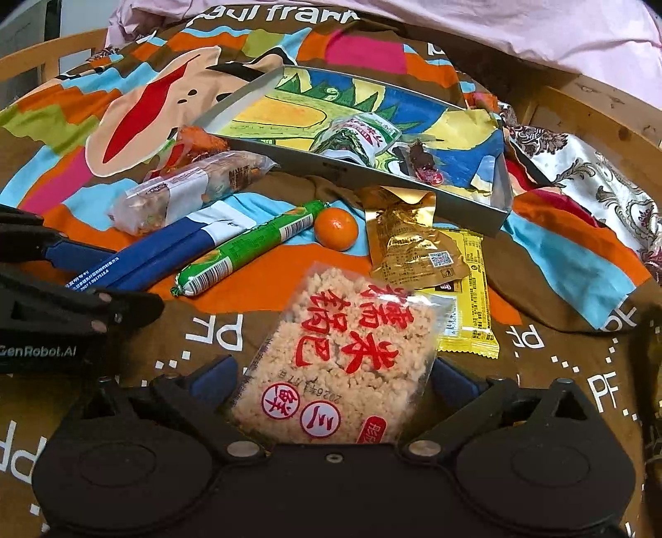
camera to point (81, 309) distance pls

Maybe 0.095 m.

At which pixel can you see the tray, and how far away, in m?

(467, 208), 0.253 m

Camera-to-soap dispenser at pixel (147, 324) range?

I don't see the soap dispenser anywhere in the frame.

